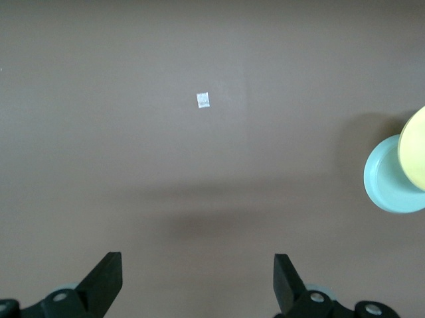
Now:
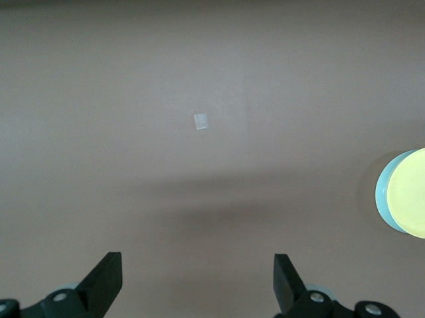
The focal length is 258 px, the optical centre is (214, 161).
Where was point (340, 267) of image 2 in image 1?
[328, 243]
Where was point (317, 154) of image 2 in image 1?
[310, 136]
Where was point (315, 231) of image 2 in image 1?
[306, 208]
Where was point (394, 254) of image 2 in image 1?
[379, 232]
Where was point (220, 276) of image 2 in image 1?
[216, 250]
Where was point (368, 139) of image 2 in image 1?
[359, 123]
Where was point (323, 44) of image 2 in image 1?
[320, 32]
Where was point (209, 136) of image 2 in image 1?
[210, 114]
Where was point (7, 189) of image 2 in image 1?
[12, 159]
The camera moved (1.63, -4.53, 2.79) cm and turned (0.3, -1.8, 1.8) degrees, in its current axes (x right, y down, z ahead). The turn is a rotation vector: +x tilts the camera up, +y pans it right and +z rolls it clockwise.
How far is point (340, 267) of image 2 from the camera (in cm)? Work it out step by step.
Same point in image 1: (328, 243)
Lens distortion: small
Corrected for the turn = (328, 243) rotated by (-0.3, 1.8, -1.8) degrees = (341, 242)
Parallax in y = 242 - 267 = -25 px
Pixels from centre = 242 - 161 = 81 px
Depth = (focal length * move down - pixels from centre * move ahead) / parallax = (258 * (-4.53) - 81 * 2.79) / (-25) = (-1168.74 - 225.99) / (-25) = -1394.73 / (-25) = 55.8 cm
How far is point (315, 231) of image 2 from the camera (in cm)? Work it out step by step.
Same point in image 1: (306, 208)
Lens distortion: small
Corrected for the turn = (306, 208) rotated by (-0.3, 1.8, -1.8) degrees = (317, 207)
Parallax in y = 207 - 231 = -24 px
Pixels from centre = 207 - 161 = 46 px
Depth = (focal length * move down - pixels from centre * move ahead) / parallax = (258 * (-4.53) - 46 * 2.79) / (-24) = (-1168.74 - 128.34) / (-24) = -1297.08 / (-24) = 54.0 cm
